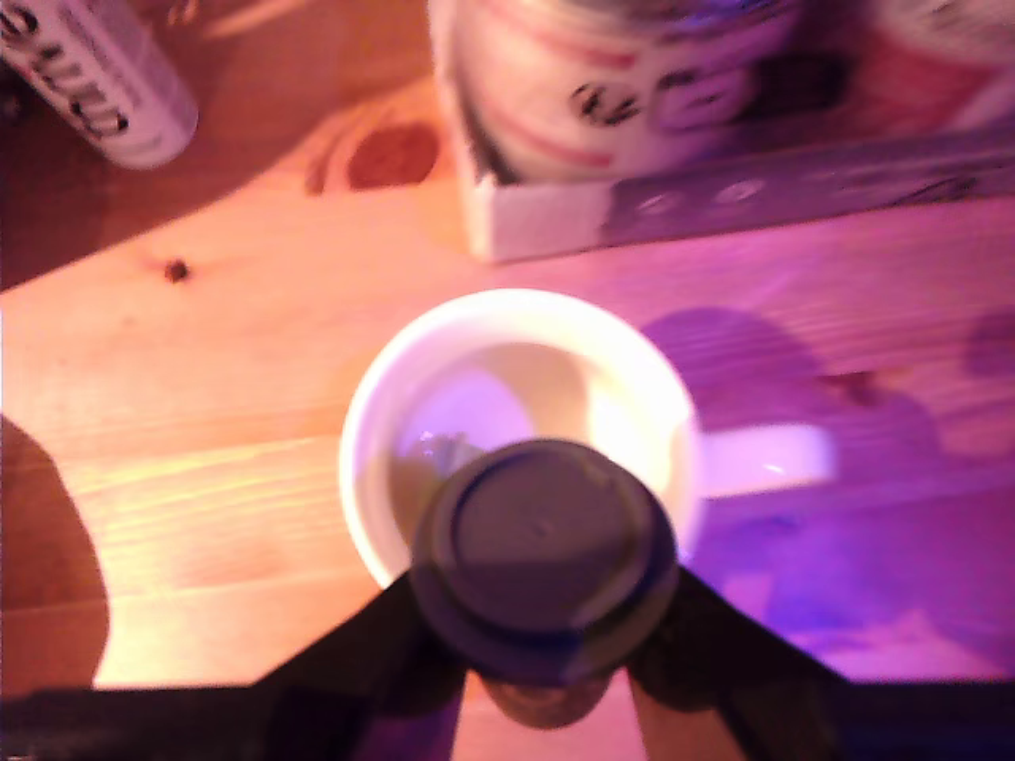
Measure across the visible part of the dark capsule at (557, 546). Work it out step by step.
Real size ≈ 2.9 cm
Edges: (454, 650), (630, 474)
Size in pixels = sqrt((630 - 454)^2 + (650 - 474)^2) = 249 px
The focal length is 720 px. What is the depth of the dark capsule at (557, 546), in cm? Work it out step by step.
Distance = focal length * real size / size in pixels = 720 * 2.9 / 249 = 8.4 cm
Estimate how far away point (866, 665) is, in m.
0.23
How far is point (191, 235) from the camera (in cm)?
27.4
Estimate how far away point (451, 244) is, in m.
0.27
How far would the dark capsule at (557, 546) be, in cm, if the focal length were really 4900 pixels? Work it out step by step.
Distance = focal length * real size / size in pixels = 4900 * 2.9 / 249 = 57.1 cm
